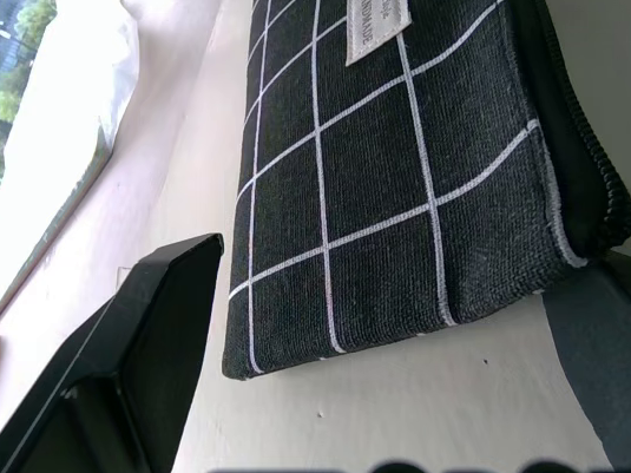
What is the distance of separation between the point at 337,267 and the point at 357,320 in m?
0.016

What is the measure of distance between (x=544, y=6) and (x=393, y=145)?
0.152 feet

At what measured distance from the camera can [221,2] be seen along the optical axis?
32.3cm

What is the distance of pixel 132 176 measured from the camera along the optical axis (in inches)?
13.20

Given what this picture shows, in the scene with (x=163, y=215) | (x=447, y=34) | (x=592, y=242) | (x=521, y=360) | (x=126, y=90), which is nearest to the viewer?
(x=592, y=242)

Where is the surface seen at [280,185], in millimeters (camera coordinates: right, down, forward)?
(-11, -16, 151)

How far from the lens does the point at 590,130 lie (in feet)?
0.262

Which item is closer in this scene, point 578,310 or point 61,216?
point 578,310

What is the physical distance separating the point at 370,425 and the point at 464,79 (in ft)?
0.289

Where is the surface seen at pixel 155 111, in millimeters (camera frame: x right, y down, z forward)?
(-118, -92, 346)

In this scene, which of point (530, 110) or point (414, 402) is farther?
point (414, 402)

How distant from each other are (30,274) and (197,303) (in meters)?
0.426

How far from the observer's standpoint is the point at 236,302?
150 mm

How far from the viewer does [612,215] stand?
0.243ft

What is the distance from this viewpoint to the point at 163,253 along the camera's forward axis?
0.085m

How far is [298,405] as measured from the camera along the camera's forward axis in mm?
137

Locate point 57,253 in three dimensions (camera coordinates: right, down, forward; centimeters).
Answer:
(-22.2, 1.4, 40.7)

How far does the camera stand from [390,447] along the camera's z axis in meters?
0.111

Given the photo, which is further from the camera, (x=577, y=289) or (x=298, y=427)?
(x=298, y=427)

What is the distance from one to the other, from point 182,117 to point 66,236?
0.586 ft

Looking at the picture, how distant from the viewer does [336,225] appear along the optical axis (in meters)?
0.127

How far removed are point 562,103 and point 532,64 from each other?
1.2cm

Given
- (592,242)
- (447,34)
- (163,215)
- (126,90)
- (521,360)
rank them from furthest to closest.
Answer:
(126,90) > (163,215) > (447,34) > (521,360) > (592,242)
